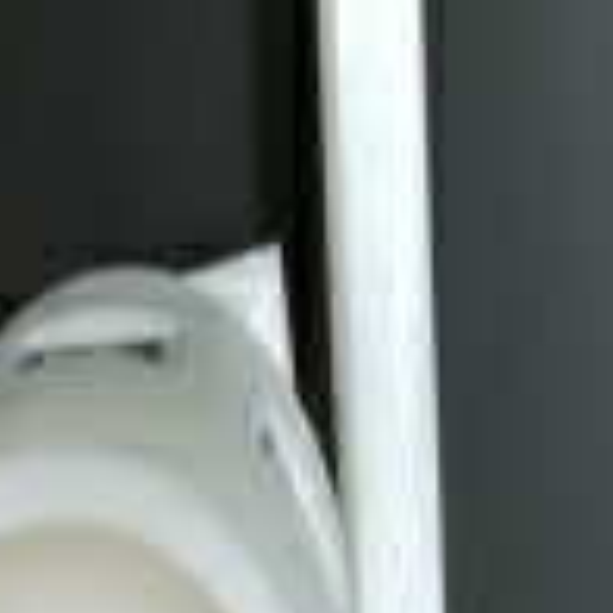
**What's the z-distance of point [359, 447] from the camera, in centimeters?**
22.8 cm

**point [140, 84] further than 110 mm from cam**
yes

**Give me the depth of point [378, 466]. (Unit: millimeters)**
228 mm

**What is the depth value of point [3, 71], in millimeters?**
251 mm

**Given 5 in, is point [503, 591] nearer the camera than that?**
no

